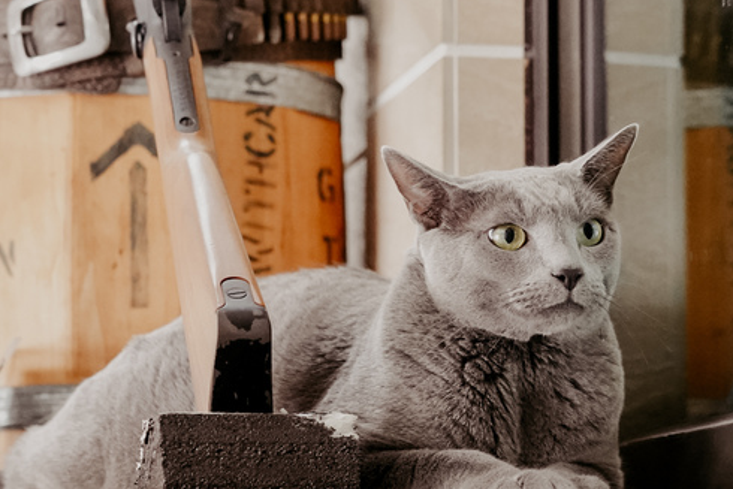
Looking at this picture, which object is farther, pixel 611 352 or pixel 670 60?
pixel 670 60

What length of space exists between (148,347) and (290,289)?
128 mm

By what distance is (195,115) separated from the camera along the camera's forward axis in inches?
41.0

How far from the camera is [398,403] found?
2.83 ft

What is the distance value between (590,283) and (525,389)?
0.30 feet

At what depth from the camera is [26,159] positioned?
1.30 meters

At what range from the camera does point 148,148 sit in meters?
1.32

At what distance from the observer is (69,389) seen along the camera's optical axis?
126 cm

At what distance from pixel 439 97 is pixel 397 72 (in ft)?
0.53

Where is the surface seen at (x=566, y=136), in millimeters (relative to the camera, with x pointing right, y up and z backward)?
(193, 104, -1244)

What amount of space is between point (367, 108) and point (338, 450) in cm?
84

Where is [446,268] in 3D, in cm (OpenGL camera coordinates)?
(5, -2, -87)

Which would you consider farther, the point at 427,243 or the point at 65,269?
the point at 65,269

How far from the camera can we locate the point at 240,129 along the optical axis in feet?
4.41

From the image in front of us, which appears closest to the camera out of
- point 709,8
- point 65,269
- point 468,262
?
point 468,262

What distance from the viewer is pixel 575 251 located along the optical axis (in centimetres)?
84

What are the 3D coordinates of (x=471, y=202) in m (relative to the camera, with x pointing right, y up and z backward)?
(0.07, 0.03, -0.87)

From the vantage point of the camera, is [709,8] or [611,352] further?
[709,8]

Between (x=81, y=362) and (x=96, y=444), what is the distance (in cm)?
22

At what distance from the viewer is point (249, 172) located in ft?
4.41

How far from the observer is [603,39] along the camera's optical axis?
1.23 meters

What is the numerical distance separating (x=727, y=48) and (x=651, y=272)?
219 millimetres

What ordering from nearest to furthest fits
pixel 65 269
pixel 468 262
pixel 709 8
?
pixel 468 262 < pixel 709 8 < pixel 65 269
